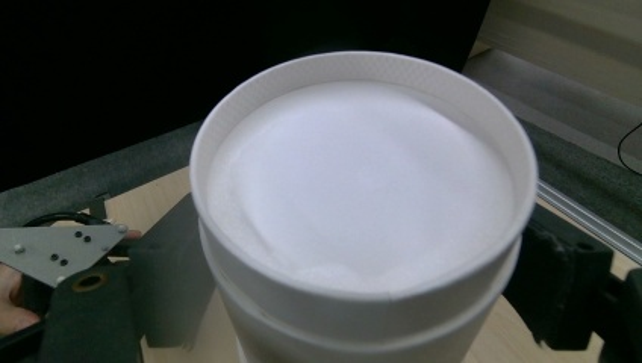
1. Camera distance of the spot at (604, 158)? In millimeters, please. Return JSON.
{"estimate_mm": 1387}
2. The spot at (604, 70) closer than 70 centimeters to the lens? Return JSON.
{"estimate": false}
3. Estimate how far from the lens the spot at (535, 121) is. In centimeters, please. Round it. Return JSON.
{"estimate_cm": 155}
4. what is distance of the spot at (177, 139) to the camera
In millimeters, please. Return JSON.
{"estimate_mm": 1671}
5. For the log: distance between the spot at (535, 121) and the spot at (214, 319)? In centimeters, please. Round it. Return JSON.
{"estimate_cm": 170}
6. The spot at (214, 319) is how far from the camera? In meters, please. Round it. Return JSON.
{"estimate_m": 0.36}
